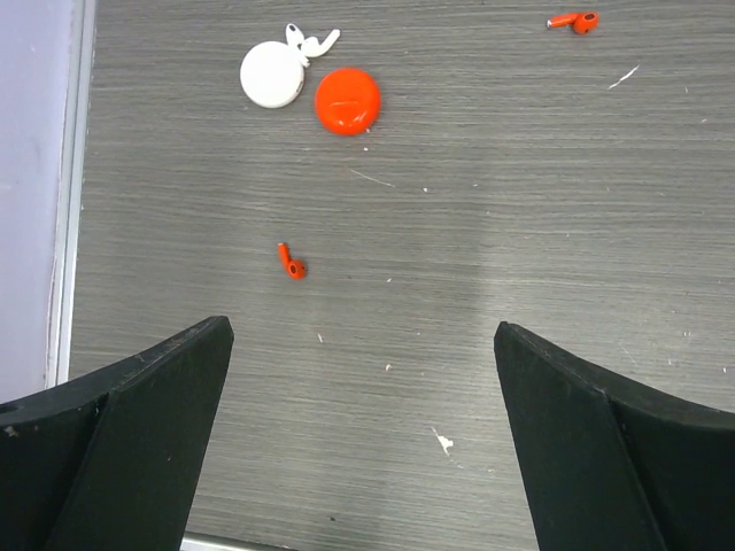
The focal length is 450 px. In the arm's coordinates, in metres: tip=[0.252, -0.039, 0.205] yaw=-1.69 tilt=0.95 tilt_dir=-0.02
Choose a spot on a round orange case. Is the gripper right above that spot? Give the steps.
Round orange case: pixel (347, 100)
Where the gripper would land: (398, 314)
Gap right in the picture ≈ -0.037 m
Gap up in the picture ≈ 0.155 m
Picture right, in the arm's axes = (cos(yaw), sin(yaw)) = (cos(-1.69), sin(-1.69)) = (-0.119, -0.993)
Picture up, in the arm's axes = (-sin(yaw), cos(yaw)) = (0.993, -0.119)
Move = gap right · picture right + gap up · picture up = -0.037 · (-0.119, -0.993) + 0.155 · (0.993, -0.119) = (0.158, 0.018) m
Target = tip + move = (0.252, -0.039) + (0.158, 0.018) = (0.410, -0.021) m
Distance to move = √(0.158² + 0.018²) = 0.159 m
Lined up (within 0.02 m)? 0.159 ≥ 0.02, so no
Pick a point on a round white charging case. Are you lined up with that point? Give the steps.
Round white charging case: pixel (273, 75)
Where the gripper would land: (398, 314)
Gap right in the picture ≈ -0.094 m
Gap up in the picture ≈ 0.178 m
Picture right, in the arm's axes = (cos(yaw), sin(yaw)) = (cos(-1.69), sin(-1.69)) = (-0.119, -0.993)
Picture up, in the arm's axes = (-sin(yaw), cos(yaw)) = (0.993, -0.119)
Move = gap right · picture right + gap up · picture up = -0.094 · (-0.119, -0.993) + 0.178 · (0.993, -0.119) = (0.188, 0.072) m
Target = tip + move = (0.252, -0.039) + (0.188, 0.072) = (0.440, 0.033) m
Distance to move = √(0.188² + 0.072²) = 0.201 m
Lined up (within 0.02 m)? 0.201 ≥ 0.02, so no
